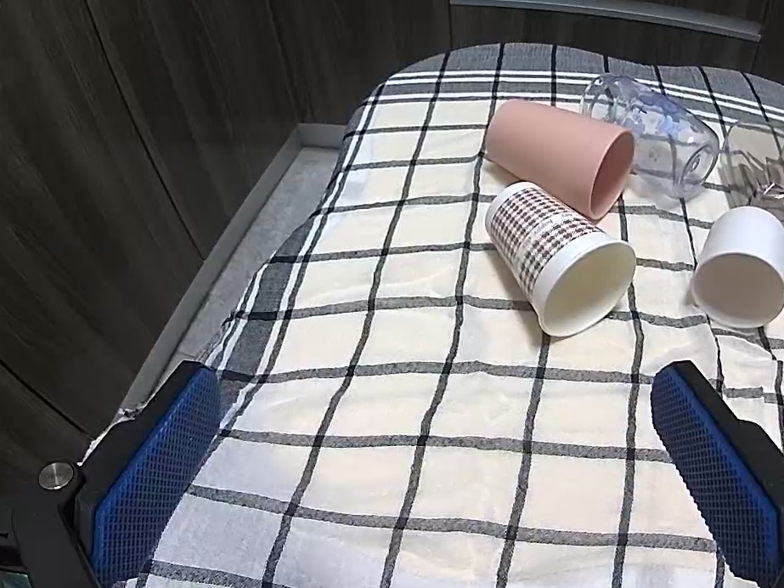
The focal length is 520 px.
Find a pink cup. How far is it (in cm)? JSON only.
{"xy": [560, 158], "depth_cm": 37.2}
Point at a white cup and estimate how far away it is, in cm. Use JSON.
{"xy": [741, 268], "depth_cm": 28.7}
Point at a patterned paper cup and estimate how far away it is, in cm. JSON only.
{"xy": [557, 266], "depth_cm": 28.9}
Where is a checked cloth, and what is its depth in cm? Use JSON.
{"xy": [442, 455], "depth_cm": 27.2}
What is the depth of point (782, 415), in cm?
26.1
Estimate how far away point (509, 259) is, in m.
0.34
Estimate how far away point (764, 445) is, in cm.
7.3
